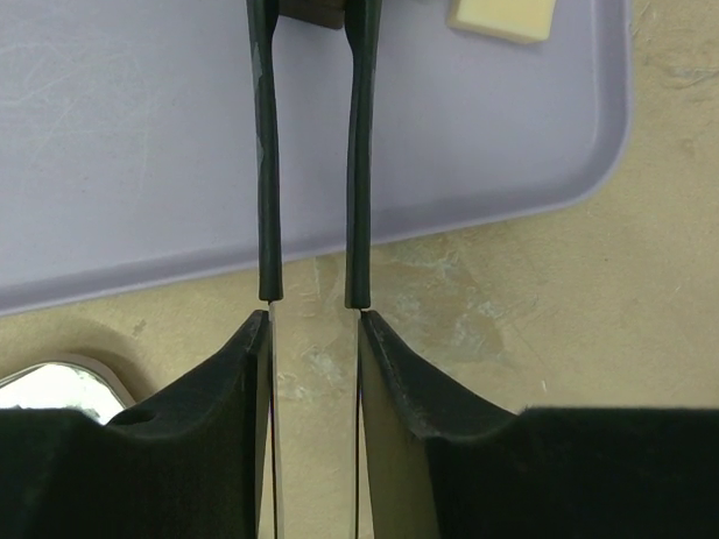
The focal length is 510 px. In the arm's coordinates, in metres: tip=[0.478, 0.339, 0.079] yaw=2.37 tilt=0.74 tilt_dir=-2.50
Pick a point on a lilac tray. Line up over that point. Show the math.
Lilac tray: at (39, 161)
Where the gripper would land: (296, 280)
Offset right in the image ≈ -0.093 m
Offset up in the image ≈ 0.049 m
Image right, in the arm's axes = (cos(yaw), sin(yaw)) = (cos(2.37), sin(2.37)) = (-0.717, 0.697)
Image up, in the arm's axes = (-sin(yaw), cos(yaw)) = (-0.697, -0.717)
Move = offset right × image right + offset up × image up = -0.093 × (-0.717, 0.697) + 0.049 × (-0.697, -0.717) = (0.033, -0.100) m
Goal = tip + move = (0.478, 0.339) + (0.033, -0.100) = (0.511, 0.239) m
Length of the move = √(0.033² + (-0.100)²) = 0.105 m
Already lined up (within 0.02 m)? 0.105 ≥ 0.02, so no
